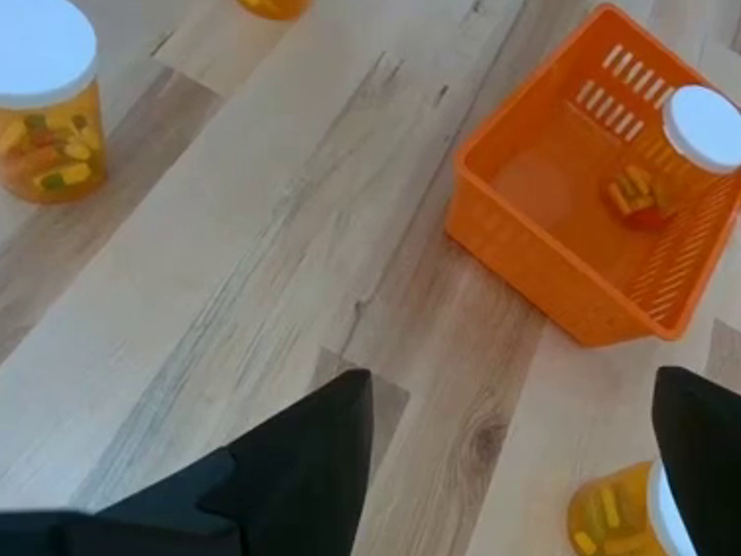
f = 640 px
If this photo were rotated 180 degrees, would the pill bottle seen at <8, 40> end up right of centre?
yes
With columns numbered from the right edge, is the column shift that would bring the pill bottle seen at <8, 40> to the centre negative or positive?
negative
